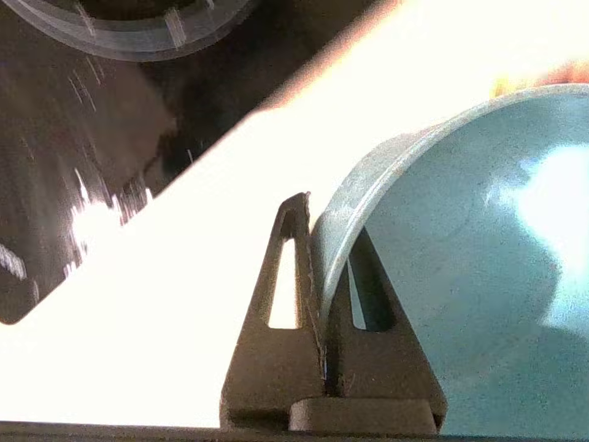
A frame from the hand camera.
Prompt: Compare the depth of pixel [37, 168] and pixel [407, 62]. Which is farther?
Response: pixel [407, 62]

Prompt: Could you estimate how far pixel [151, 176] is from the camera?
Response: 0.26 metres

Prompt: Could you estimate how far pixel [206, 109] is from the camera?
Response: 0.26 metres

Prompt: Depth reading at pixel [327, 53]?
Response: 0.26 metres

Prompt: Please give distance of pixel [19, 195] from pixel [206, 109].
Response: 0.13 metres

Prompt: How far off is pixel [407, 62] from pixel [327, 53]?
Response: 0.06 metres

